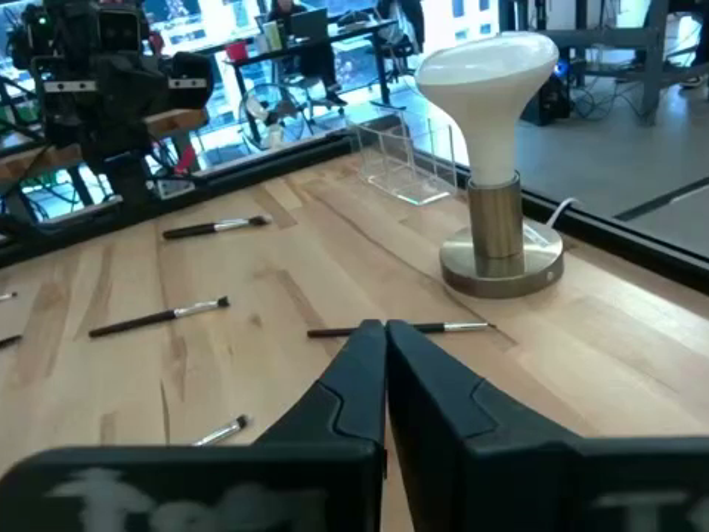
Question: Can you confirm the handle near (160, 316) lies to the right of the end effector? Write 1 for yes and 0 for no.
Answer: 0

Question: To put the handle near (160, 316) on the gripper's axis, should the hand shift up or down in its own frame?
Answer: Down.

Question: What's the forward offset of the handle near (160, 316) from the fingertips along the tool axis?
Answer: 30 cm.

